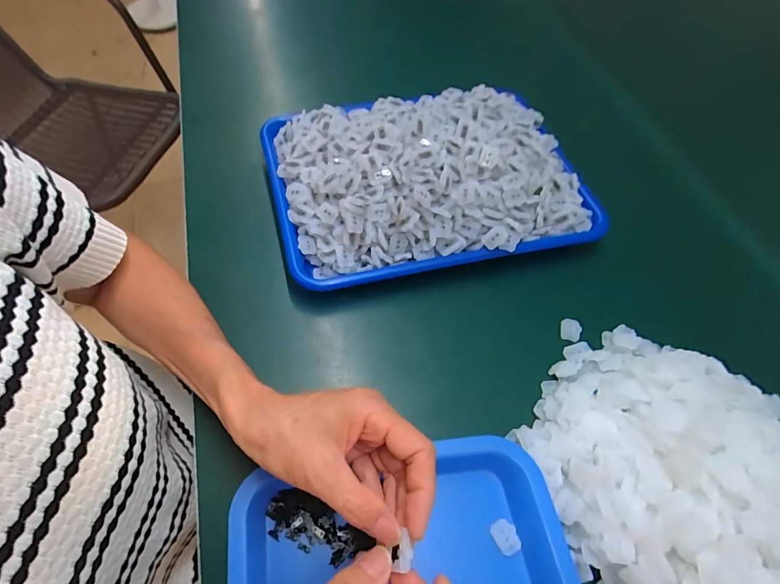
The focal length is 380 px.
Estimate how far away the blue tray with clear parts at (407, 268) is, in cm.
39.9
